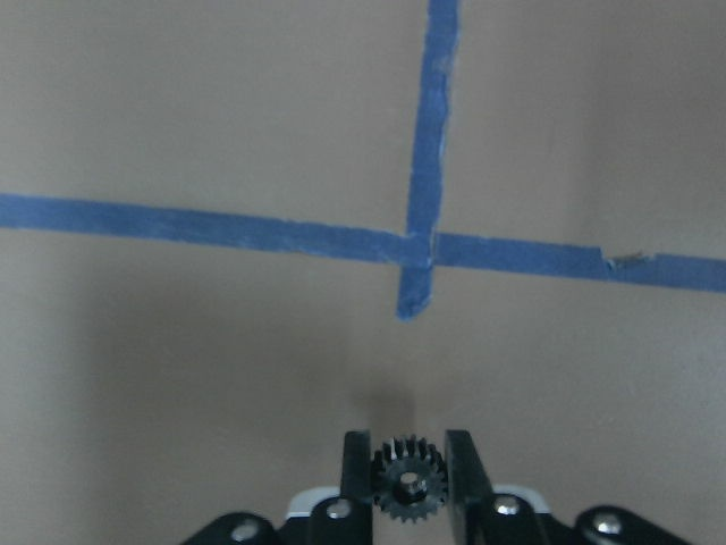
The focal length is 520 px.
(1) Where along the depth axis is the point at [145, 44], counting from the camera? Answer in a sentence.
Solution: Looking through the camera, the point at [145, 44] is about 17 cm away.
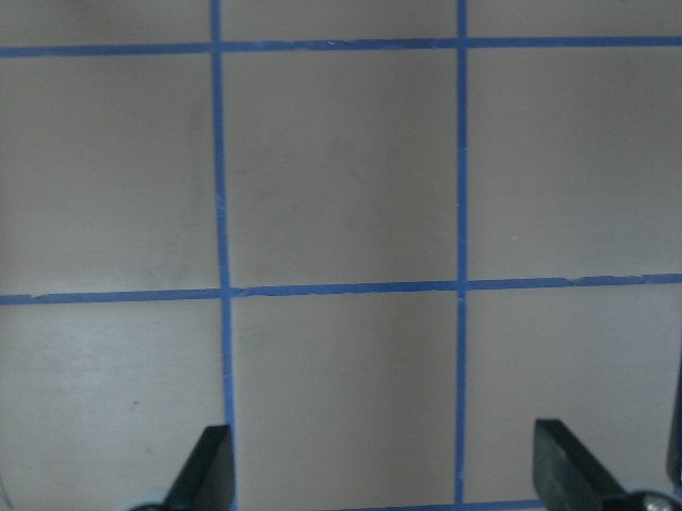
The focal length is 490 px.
(2) Where along the depth axis is the point at [631, 28], counting from the camera? Answer in a sentence.
Solution: Looking through the camera, the point at [631, 28] is about 47 cm away.
